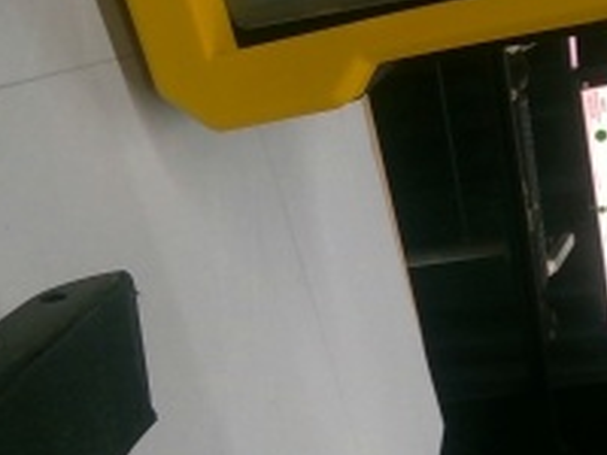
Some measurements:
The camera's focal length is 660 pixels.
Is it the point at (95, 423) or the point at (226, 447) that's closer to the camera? the point at (95, 423)
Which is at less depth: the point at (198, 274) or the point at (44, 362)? the point at (44, 362)
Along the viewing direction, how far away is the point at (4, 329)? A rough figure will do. ~71 mm
